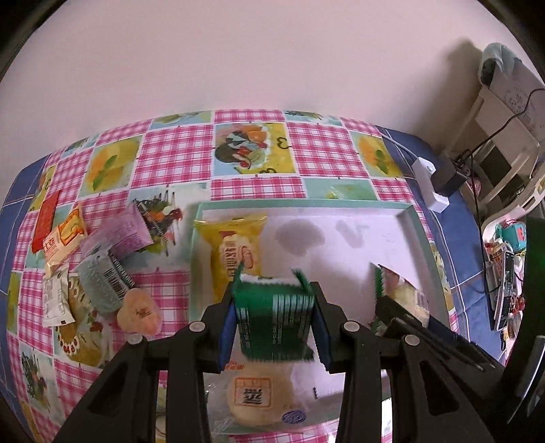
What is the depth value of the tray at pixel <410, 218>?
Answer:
About 25.6 centimeters.
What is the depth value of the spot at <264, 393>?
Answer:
About 12.0 centimeters.
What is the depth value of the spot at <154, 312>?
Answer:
About 17.3 centimeters.
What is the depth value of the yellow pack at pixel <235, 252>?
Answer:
About 17.0 centimeters.
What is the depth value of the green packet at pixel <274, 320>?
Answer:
About 9.9 centimeters.
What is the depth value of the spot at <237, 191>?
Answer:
About 26.1 centimeters.
